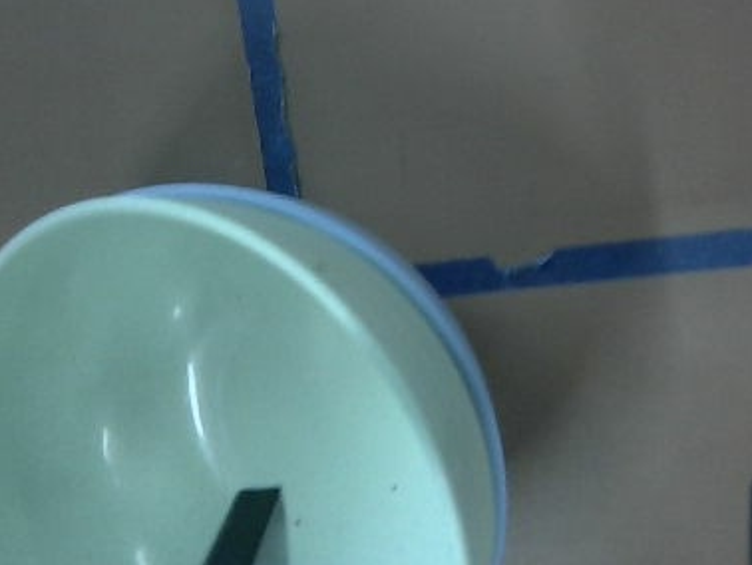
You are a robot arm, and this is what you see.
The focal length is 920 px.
**Question:** From the tips of the fingers, how far forward along the approach axis is the green bowl at x=170, y=349?
1. 3.7 in 2. 2.3 in
**Answer:** 1

**Question:** How far is the green bowl at x=170, y=349 from the tool's pointing line, up or down, in the wrist camera image?
**Answer:** up by 0.2 in

**Question:** Align with the green bowl at x=170, y=349: left or right?
1. right 2. left
**Answer:** 2

